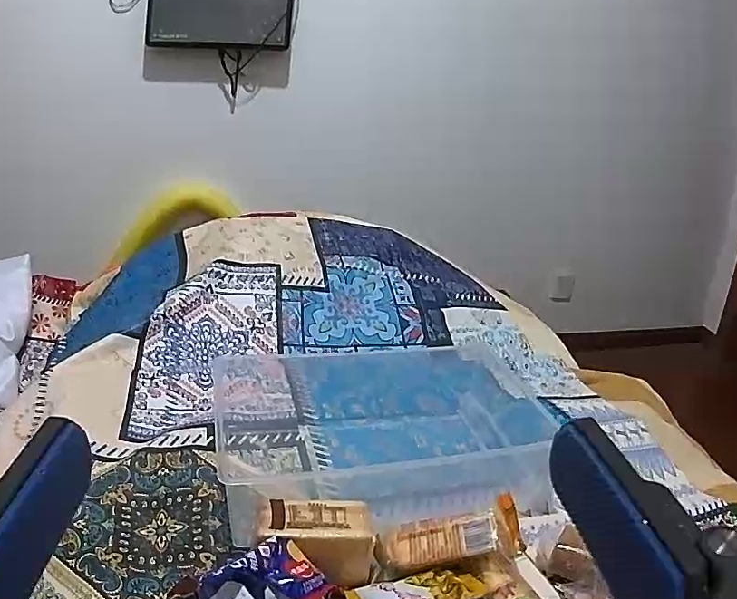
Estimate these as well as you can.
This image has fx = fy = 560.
How far back from the lens is the patterned quilt near (178, 312)? Reply in plain English.
Looks like 2.2 feet.

Does the spot at pixel (298, 315) appear deeper in the image than the spot at pixel (35, 42)? Return a boolean.
False

From the camera's point of view, which is nearer: the spot at pixel (172, 64) or the spot at pixel (315, 335)? Reply in plain English.
The spot at pixel (315, 335) is nearer.

Does the spot at pixel (693, 349) or the spot at pixel (20, 189) sit farther from the camera? Reply in plain English.
the spot at pixel (693, 349)

The patterned quilt near (178, 312) and the spot at pixel (315, 335): distance? Reply in plain English.
Looks like 0.6 feet.

Please verify whether the lens is less than 2.6 feet from the spot at pixel (52, 242). Return a boolean.
False

Length of the straight line joining the spot at pixel (35, 42) and the spot at pixel (172, 64)? Reply in plain English.
~1.4 feet

